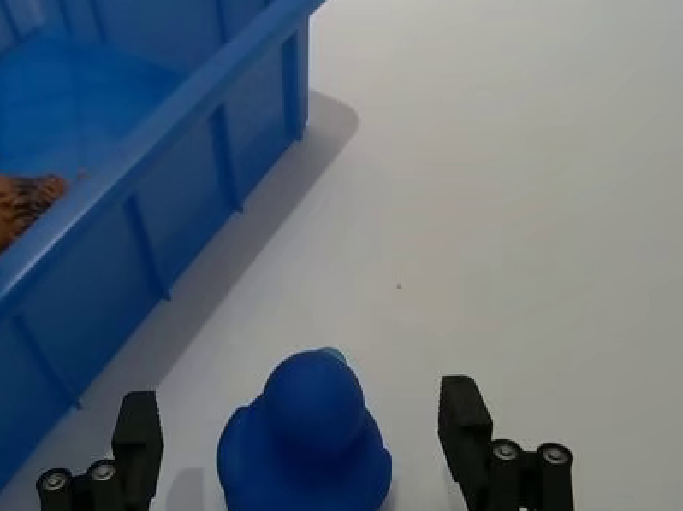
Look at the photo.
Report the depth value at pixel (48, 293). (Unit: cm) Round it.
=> 17 cm.
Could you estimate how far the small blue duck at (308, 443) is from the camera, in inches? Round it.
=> Estimated at 6 in.
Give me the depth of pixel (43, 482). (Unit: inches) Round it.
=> Roughly 6 in from the viewpoint.
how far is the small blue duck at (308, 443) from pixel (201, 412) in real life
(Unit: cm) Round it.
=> 6 cm or so.
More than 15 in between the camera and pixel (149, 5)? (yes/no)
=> no
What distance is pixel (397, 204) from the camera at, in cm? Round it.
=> 27 cm or so.
